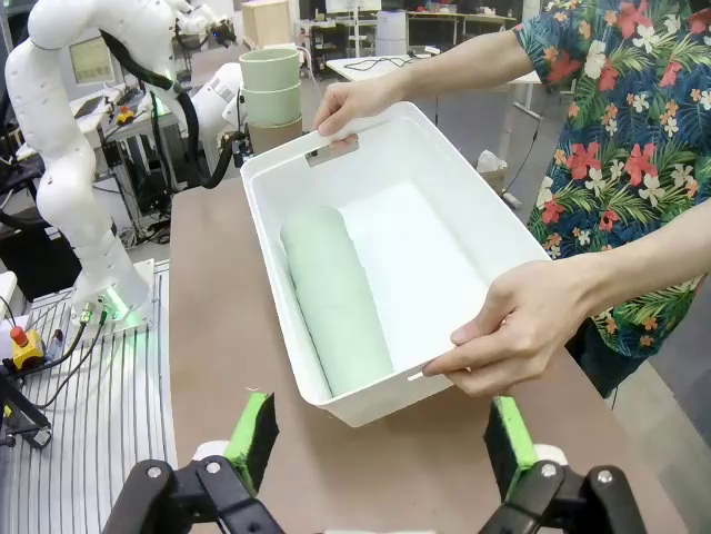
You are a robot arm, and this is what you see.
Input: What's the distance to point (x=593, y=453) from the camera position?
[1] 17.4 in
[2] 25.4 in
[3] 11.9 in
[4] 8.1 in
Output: 1
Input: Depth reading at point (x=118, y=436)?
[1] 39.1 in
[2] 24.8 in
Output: 2
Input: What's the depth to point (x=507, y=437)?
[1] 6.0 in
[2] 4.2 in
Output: 2
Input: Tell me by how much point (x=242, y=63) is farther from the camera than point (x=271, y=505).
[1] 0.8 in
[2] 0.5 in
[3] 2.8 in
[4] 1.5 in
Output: 3
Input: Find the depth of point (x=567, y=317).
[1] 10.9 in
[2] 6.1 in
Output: 1
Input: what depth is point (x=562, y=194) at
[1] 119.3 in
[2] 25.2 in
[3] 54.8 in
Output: 2
